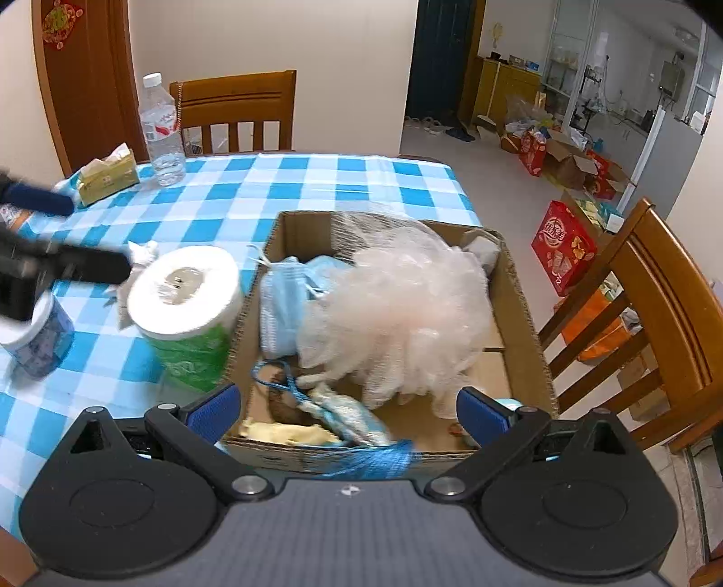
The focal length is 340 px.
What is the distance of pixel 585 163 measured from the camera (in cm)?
216.9

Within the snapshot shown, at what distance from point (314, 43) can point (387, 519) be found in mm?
2071

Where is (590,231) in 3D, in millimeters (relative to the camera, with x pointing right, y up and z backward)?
(1145, 374, -1287)

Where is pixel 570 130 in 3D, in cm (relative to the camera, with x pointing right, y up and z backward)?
(218.1, 179.1, -248.2)

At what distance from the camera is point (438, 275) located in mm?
212

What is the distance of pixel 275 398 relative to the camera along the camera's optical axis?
0.26m

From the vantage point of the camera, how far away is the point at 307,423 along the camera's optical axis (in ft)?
0.81

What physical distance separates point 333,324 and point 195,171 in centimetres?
51.9

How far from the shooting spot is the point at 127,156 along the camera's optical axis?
505mm

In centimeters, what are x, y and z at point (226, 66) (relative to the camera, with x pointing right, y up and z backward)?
(-73.6, 142.6, -148.8)

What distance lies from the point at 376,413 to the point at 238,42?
206.0 cm

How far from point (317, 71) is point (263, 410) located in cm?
195.9

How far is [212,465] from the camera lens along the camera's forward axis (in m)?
0.06

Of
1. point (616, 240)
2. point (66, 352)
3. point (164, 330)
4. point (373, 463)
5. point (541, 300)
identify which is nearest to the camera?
point (373, 463)

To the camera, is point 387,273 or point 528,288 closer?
point 387,273

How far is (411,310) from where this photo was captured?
0.21 m

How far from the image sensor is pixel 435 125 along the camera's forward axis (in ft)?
9.52

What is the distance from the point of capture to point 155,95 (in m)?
0.40

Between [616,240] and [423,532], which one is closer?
[423,532]

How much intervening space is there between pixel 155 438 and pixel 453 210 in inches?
20.62

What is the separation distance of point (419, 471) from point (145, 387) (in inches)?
10.24

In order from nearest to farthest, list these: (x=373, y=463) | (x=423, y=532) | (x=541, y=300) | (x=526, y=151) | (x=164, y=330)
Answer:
(x=423, y=532) → (x=373, y=463) → (x=164, y=330) → (x=541, y=300) → (x=526, y=151)

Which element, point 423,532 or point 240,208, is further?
point 240,208
